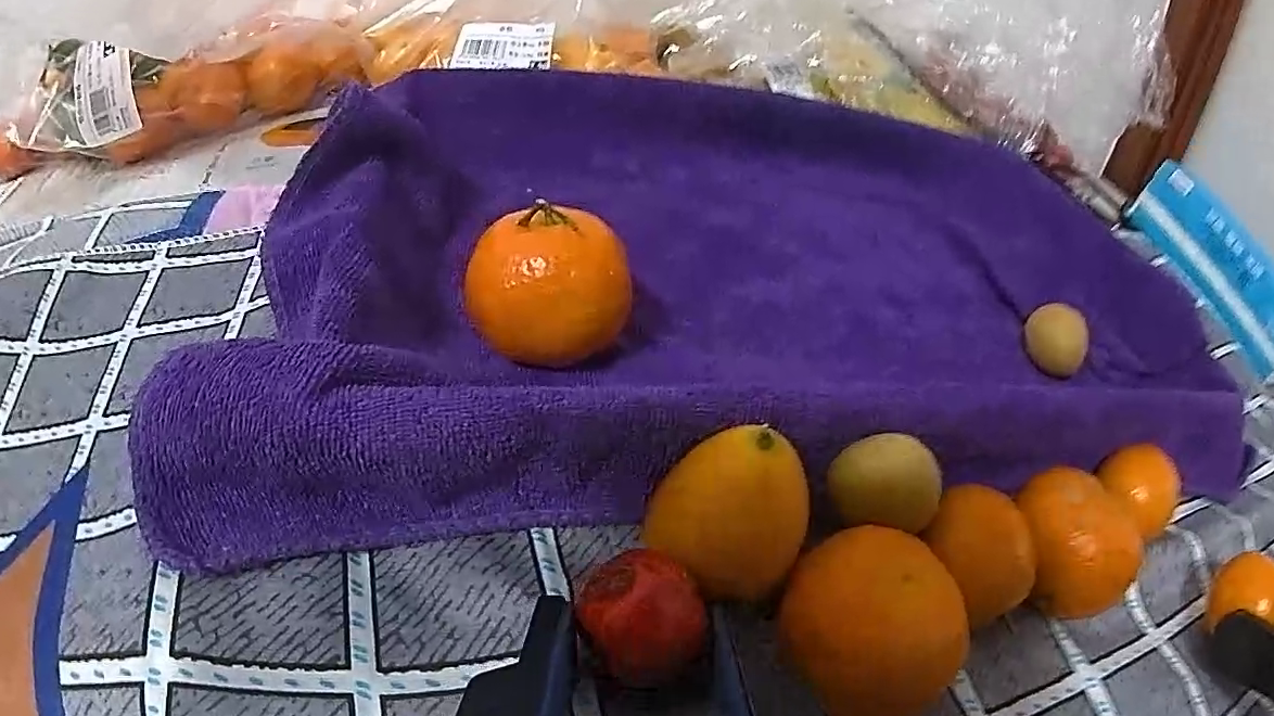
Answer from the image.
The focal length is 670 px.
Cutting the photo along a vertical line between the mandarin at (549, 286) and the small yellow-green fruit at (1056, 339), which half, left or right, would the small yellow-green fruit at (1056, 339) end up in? right
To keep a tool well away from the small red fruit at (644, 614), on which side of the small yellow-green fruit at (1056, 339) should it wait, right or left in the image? right
